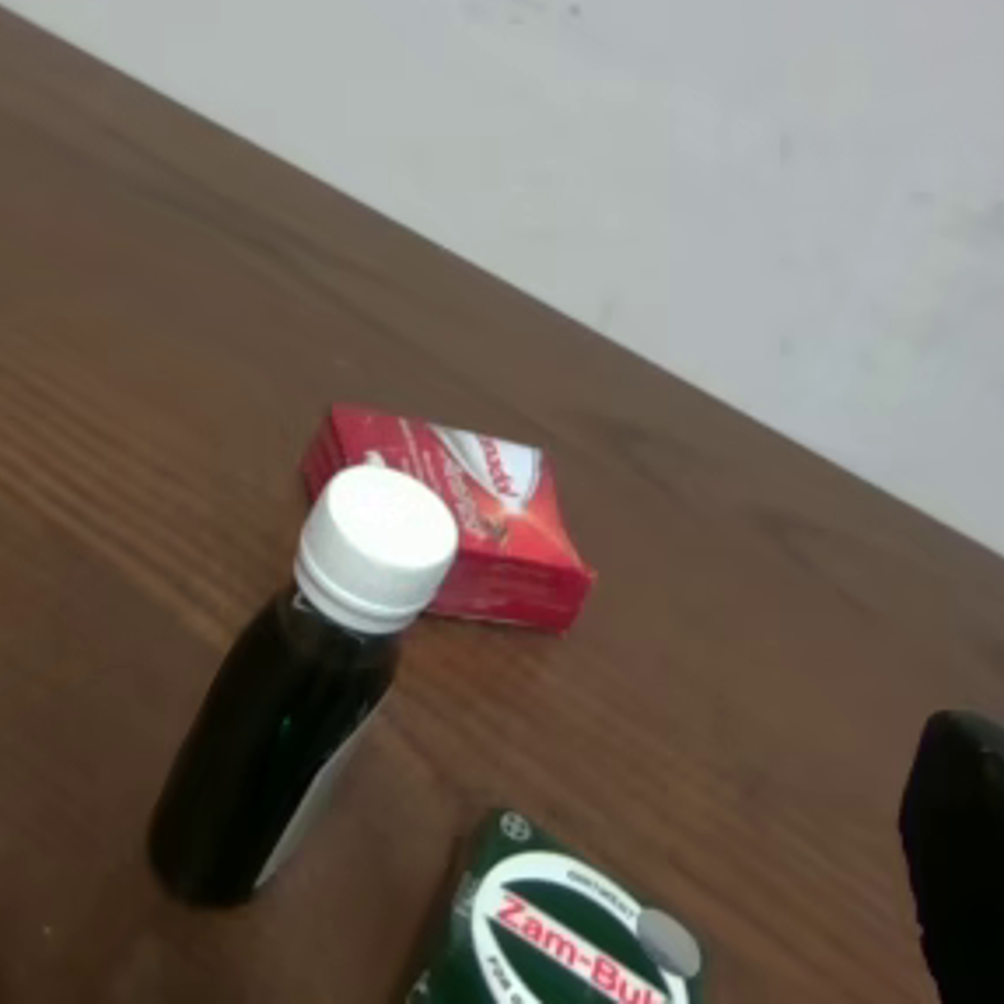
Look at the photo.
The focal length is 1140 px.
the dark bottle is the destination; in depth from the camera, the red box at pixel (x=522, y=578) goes closer
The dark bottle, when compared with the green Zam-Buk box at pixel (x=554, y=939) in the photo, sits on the left.
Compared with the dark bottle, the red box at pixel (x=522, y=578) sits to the right in the photo.
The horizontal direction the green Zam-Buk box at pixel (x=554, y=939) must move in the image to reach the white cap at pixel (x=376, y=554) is left.
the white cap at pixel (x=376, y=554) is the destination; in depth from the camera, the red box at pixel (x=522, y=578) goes closer
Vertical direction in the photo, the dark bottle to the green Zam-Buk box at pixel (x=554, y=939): down.
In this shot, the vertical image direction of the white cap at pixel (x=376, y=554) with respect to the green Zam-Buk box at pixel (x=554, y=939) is up.
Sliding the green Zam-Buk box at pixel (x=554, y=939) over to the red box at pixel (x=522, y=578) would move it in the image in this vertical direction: up.
